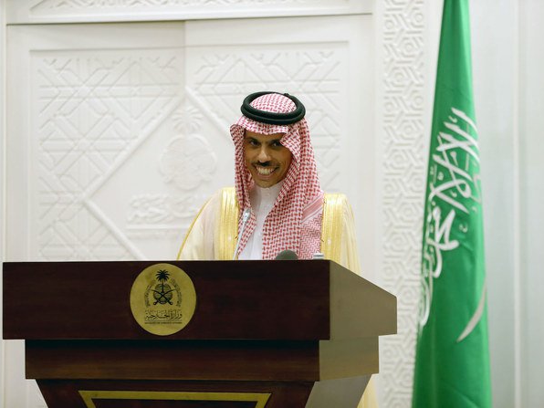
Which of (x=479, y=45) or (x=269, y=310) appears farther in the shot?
(x=479, y=45)

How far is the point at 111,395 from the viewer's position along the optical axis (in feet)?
10.8

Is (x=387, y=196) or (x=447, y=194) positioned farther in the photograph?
(x=387, y=196)

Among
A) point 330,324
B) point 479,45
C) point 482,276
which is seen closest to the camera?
point 330,324

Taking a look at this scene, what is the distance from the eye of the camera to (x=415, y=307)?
8.82 meters

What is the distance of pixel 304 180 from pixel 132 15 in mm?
4675

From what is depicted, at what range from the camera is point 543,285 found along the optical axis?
26.2 ft

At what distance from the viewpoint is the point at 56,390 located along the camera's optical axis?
3.33 metres

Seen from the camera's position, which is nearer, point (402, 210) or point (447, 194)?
point (447, 194)

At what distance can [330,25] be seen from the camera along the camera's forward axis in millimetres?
9277

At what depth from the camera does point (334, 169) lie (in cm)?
918

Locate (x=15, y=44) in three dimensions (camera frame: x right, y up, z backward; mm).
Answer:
(-1481, 920, -9747)

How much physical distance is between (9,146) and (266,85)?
1557 mm

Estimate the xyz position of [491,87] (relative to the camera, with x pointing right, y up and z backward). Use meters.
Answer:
(1.09, 0.58, -8.36)

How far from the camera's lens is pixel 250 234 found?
16.2 ft

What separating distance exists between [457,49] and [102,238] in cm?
372

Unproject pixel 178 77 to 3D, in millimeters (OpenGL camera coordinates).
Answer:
(-530, 718, -9574)

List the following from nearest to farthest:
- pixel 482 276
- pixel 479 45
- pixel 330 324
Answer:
pixel 330 324
pixel 482 276
pixel 479 45

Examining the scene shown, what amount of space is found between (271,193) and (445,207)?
3.94 feet

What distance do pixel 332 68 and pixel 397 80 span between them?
0.44 m

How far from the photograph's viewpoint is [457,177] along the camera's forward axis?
6099mm

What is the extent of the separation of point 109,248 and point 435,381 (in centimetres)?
392

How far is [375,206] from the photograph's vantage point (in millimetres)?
9004
